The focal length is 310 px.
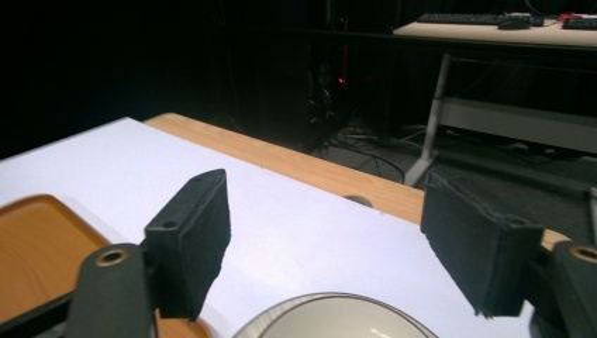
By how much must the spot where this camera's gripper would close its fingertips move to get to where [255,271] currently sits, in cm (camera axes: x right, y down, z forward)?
(-5.2, 9.7, 19.8)

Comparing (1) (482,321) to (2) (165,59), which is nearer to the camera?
(1) (482,321)

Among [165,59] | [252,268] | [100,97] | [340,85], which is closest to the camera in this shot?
[252,268]

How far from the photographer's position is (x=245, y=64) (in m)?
1.607

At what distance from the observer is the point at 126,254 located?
2.52 inches

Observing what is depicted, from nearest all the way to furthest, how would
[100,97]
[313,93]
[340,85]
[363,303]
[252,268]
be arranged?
[363,303], [252,268], [100,97], [313,93], [340,85]

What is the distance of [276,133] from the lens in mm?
1844

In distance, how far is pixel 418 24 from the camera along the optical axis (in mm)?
1213

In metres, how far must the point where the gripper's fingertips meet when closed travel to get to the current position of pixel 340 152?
1.810

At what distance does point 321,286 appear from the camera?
291mm

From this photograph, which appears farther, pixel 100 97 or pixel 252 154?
pixel 100 97

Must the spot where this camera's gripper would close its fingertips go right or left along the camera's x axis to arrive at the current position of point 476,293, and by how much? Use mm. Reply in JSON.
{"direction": "right", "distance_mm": 34}

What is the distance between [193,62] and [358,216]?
4.400 feet

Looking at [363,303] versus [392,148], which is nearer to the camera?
[363,303]

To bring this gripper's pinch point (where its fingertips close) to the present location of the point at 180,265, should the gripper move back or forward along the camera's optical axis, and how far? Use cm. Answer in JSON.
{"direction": "back", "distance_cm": 4.5}

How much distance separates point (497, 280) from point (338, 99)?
2109 mm

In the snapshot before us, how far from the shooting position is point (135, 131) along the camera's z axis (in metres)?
0.616

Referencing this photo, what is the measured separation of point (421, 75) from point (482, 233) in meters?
1.929

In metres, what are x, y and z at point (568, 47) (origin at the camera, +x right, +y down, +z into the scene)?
(0.683, -0.307, 0.770)

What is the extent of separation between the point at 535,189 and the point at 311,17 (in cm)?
139.4

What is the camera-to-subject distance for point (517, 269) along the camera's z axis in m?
0.066

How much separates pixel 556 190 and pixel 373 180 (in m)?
1.481

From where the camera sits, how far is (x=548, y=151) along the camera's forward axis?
1.673m

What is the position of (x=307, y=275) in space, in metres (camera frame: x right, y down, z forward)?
(0.010, 0.106, 0.303)

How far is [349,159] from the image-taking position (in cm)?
182.9

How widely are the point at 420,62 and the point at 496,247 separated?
1.920 m

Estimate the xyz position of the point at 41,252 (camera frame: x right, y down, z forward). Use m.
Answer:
(-0.286, 0.094, 0.338)
